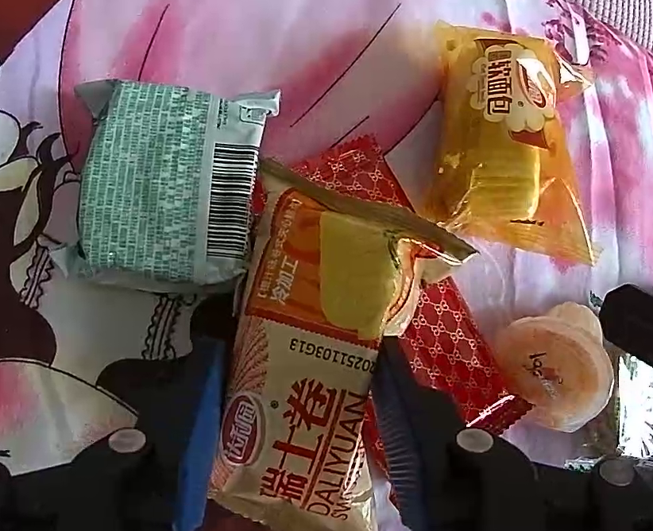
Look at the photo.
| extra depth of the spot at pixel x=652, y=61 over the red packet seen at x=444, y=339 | 11 centimeters |
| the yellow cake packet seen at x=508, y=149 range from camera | 14 centimeters |
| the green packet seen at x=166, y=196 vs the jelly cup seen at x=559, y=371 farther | The jelly cup |
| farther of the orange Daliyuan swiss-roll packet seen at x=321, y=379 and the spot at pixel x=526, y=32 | The spot at pixel x=526, y=32 |
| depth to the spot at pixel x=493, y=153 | 15 centimeters |
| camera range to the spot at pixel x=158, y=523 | 6 centimeters |
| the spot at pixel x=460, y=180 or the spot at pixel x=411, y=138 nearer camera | The spot at pixel x=460, y=180 |
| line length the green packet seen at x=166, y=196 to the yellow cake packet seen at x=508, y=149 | 10 centimeters |
